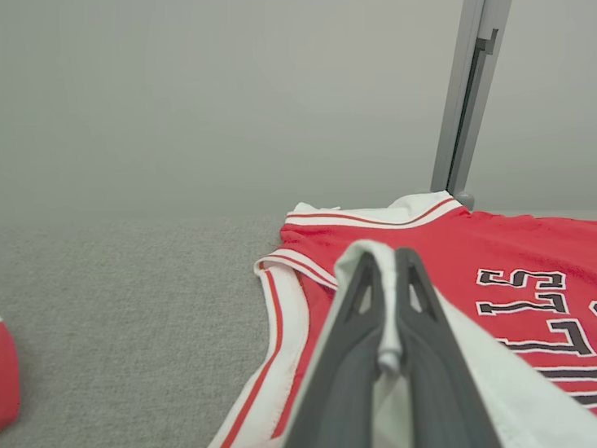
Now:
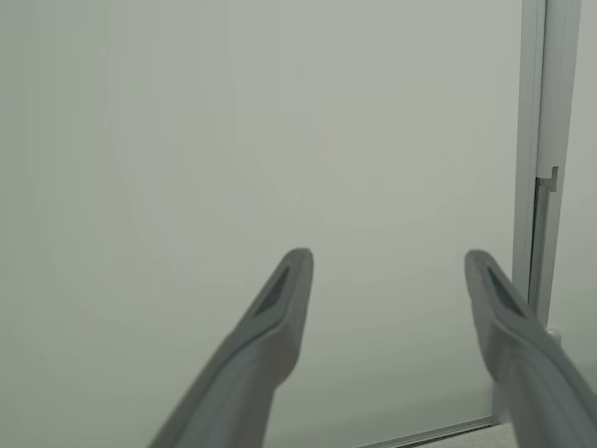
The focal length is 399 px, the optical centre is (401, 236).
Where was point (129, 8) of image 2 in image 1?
out of view
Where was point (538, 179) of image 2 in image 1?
[478, 41]
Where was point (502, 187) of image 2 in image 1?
[444, 38]
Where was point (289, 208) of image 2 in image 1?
[238, 11]
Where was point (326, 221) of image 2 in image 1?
[272, 34]
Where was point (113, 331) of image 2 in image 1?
[51, 109]
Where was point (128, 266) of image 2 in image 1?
[71, 41]
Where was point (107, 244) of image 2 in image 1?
[51, 12]
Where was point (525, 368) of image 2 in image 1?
on the gripper
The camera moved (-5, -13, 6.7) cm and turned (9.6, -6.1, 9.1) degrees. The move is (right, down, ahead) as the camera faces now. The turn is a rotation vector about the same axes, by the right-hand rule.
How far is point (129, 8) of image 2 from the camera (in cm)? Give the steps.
In image 1: out of view, so can't triangulate
Depth by eye ≈ 38.1 cm
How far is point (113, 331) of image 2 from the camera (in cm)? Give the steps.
In image 1: (51, 109)
Lens distortion: too large to triangulate
Depth by eye ≈ 50.6 cm
